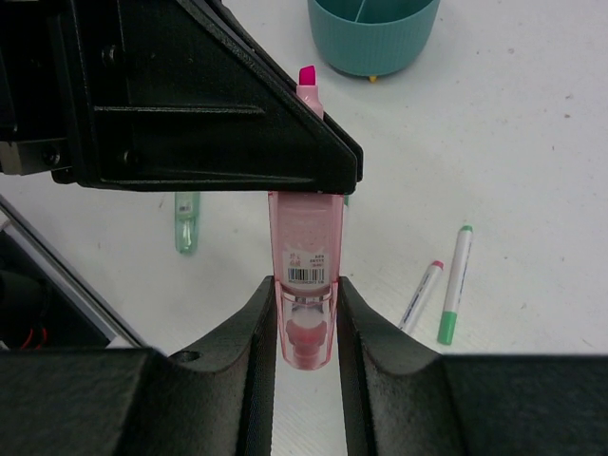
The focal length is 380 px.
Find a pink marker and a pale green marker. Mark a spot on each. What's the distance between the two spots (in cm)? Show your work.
Pink marker: at (305, 218), depth ≈ 13.2 cm
Pale green marker: at (465, 235), depth ≈ 38.4 cm
Difference across the image ≈ 16.2 cm
Depth difference = 38.4 − 13.2 = 25.2 cm
Straight-line distance = √(difference across the image² + depth difference²) = √(16.2² + 25.2²) = 30.0 cm
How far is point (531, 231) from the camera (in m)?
0.387
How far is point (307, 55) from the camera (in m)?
0.484
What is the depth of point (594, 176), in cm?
40.2
